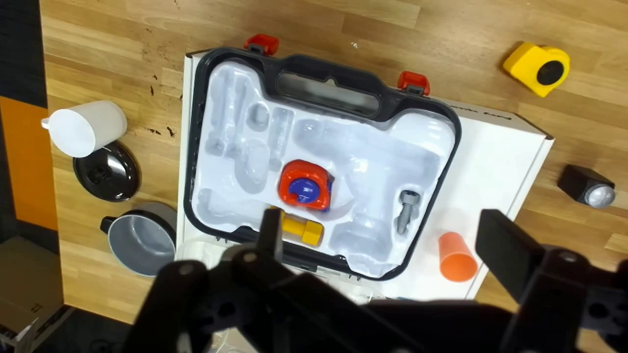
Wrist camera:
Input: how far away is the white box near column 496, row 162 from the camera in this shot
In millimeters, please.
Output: 408 mm.
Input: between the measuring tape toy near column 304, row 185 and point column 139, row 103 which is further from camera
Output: Point column 139, row 103.
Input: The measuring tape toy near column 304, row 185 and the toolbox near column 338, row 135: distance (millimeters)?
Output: 66 mm.
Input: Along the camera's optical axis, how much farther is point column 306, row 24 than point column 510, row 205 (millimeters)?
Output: 67 mm.
